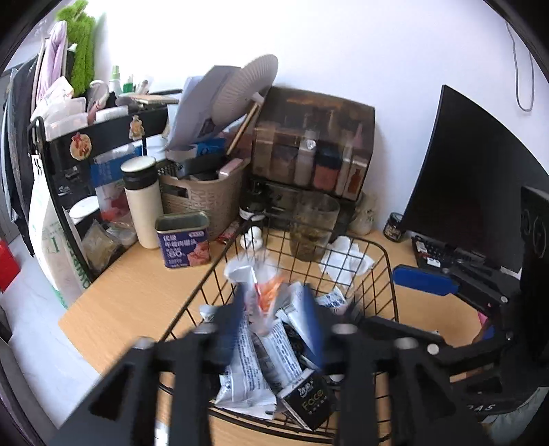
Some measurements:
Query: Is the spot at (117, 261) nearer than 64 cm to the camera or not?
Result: yes
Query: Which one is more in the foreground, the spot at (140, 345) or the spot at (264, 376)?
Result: the spot at (140, 345)
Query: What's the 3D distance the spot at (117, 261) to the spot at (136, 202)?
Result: 13.8 cm
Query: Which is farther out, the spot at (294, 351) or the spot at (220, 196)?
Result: the spot at (220, 196)
